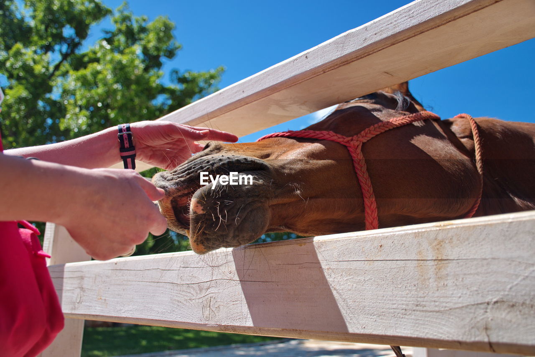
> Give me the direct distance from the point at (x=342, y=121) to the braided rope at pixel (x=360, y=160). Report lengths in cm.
11.1 centimetres.
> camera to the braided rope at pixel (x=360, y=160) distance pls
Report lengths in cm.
90.9 centimetres.
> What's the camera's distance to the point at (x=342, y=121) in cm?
99.0 centimetres.
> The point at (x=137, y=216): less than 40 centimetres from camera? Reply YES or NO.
NO.
